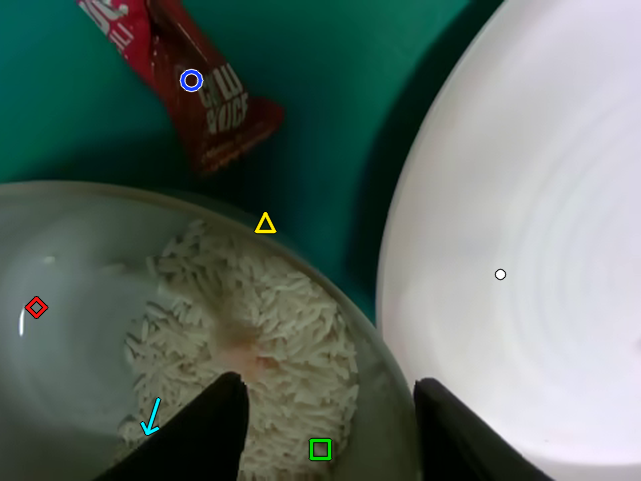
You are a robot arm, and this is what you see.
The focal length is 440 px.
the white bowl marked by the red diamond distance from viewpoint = 0.11 m
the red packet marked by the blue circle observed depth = 0.09 m
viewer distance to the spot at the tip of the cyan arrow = 0.12 m
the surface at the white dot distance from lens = 0.12 m
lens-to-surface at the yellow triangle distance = 0.12 m
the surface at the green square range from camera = 0.12 m
